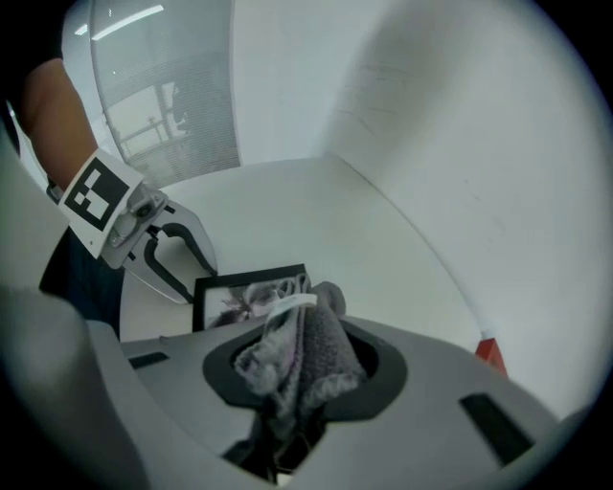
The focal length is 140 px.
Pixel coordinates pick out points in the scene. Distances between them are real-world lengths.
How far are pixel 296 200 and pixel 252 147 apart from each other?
1.186 meters

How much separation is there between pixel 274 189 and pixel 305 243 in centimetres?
15.6

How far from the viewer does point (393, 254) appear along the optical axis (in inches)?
9.62

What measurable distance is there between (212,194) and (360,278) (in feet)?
1.139

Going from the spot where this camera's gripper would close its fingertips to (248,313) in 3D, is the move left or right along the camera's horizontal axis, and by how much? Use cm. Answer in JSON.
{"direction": "left", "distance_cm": 6.5}

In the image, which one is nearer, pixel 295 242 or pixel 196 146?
pixel 295 242

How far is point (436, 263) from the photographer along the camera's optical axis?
244 mm

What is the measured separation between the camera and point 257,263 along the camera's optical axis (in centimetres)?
20.5

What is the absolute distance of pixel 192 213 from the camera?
0.158m

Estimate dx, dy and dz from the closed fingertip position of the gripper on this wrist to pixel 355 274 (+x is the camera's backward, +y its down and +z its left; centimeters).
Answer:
(-10.8, -0.3, -8.2)

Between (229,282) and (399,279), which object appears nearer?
(229,282)

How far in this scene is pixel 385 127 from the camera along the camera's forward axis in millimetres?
269

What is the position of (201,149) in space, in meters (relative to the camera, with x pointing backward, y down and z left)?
(-1.215, -1.014, 1.160)

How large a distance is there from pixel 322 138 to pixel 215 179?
42.0cm

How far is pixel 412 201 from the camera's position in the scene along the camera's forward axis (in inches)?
11.07

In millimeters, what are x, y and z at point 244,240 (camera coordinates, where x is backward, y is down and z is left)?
(-225, -2, 102)

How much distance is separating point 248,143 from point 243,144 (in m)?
0.050

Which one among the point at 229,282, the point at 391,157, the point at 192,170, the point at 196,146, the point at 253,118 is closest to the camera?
the point at 229,282

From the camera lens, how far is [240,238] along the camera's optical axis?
0.742ft

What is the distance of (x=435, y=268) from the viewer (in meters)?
0.236

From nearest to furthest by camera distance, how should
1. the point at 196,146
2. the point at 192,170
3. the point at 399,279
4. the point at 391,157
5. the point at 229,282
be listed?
1. the point at 229,282
2. the point at 399,279
3. the point at 391,157
4. the point at 196,146
5. the point at 192,170

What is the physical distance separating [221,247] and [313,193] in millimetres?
216

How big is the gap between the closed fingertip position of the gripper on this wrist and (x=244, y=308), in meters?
0.095

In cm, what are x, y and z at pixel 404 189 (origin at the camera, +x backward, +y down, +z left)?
(-29.0, -12.2, -22.8)

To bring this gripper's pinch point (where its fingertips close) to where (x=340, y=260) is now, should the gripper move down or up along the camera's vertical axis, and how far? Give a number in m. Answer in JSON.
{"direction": "up", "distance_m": 0.023}

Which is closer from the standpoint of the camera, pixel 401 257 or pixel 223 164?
pixel 401 257

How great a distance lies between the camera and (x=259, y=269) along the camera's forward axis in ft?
0.655
